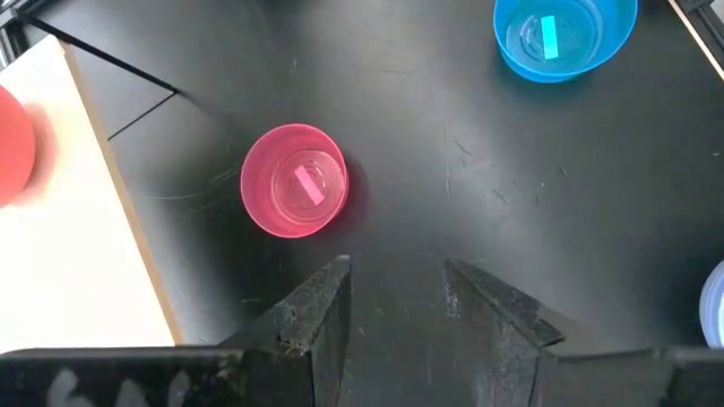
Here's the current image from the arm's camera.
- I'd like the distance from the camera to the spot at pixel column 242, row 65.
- About 44.8 cm from the camera.
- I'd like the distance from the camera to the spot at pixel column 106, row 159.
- About 31.1 cm from the camera.
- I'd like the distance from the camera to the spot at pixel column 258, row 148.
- About 39.3 cm from the camera.
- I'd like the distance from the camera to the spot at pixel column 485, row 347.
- About 7.7 cm from the camera.
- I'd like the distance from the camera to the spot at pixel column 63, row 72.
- About 32.4 cm from the camera.
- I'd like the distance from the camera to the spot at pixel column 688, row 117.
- About 33.7 cm from the camera.
